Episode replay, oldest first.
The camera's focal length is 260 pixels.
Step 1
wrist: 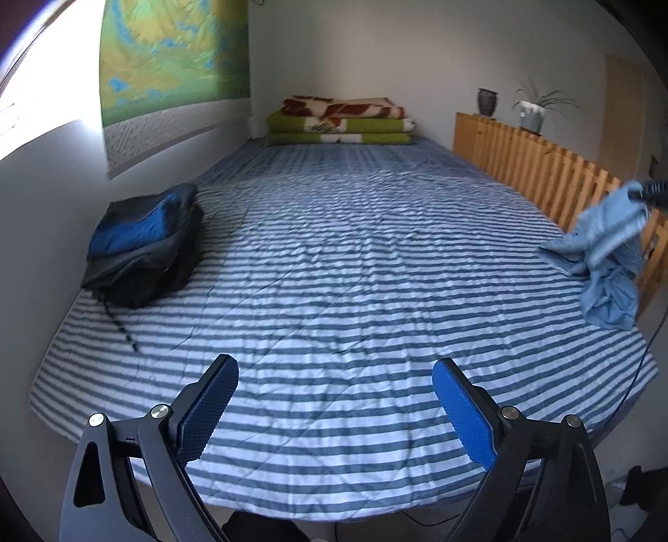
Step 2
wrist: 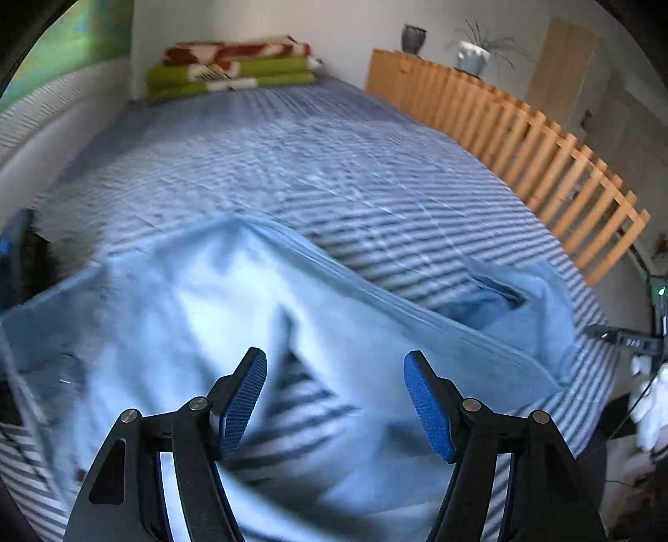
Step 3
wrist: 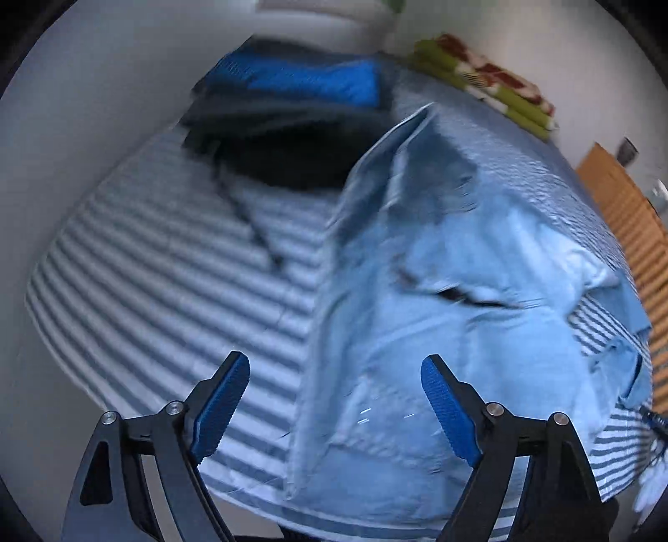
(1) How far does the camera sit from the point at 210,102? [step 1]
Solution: 36.6 inches
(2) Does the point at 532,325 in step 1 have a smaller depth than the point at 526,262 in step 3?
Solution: no
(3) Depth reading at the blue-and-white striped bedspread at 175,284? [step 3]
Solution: 7.9 inches
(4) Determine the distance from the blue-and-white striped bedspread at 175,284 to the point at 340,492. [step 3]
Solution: 8.5 inches
